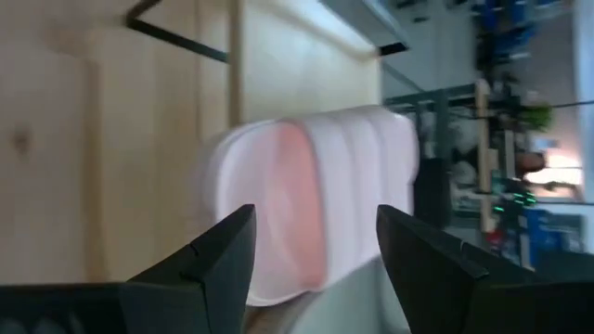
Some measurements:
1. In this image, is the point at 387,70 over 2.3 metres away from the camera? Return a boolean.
true
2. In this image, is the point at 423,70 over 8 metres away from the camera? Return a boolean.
false
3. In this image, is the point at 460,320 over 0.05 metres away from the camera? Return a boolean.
true
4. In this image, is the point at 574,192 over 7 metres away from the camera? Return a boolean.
false
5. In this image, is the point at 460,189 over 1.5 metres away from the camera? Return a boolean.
true
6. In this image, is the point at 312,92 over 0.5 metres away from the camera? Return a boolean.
false
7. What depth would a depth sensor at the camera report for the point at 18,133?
The point at 18,133 sits about 0.20 metres away.
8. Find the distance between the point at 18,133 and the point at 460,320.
I get 0.27 metres.
